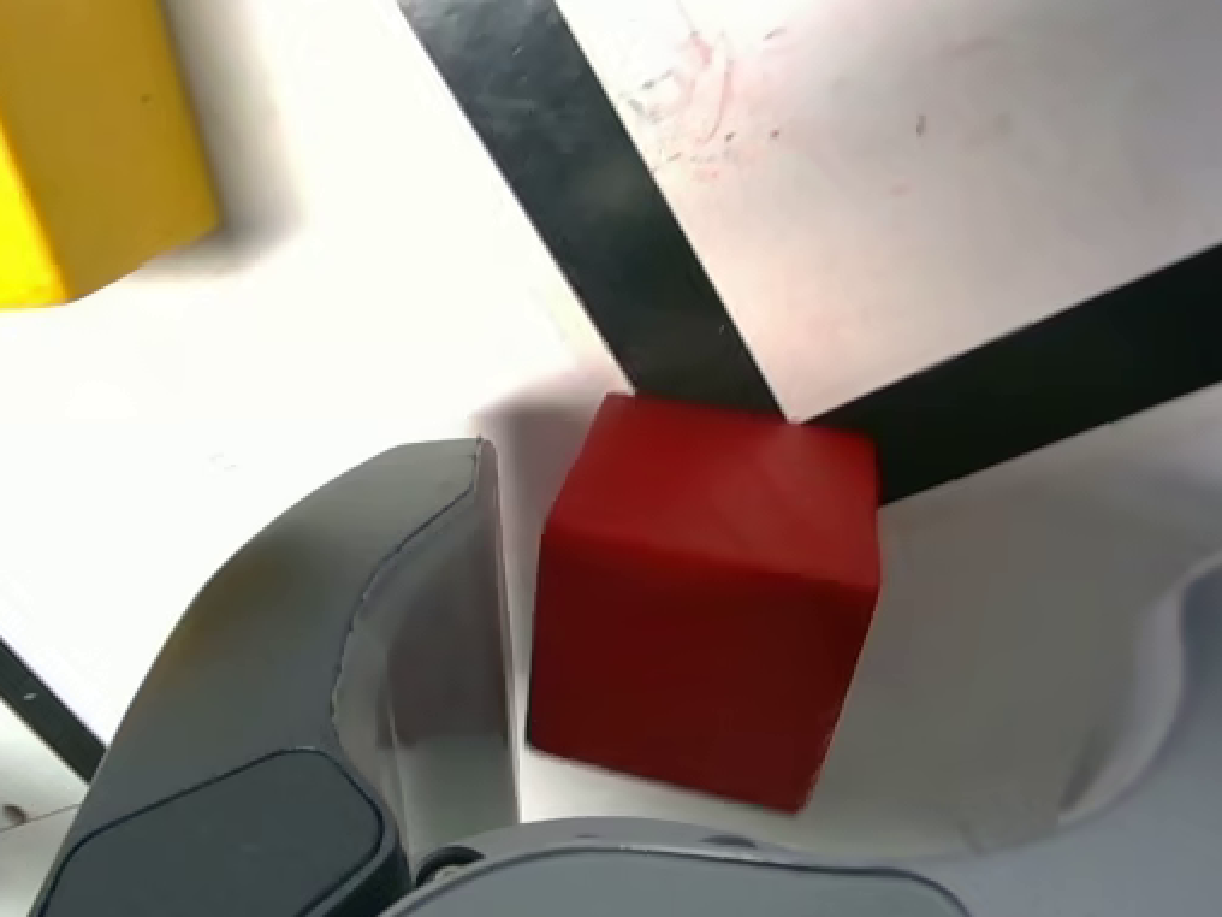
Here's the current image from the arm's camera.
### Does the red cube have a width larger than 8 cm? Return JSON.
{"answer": false}

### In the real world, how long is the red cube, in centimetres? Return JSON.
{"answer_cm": 5.4}

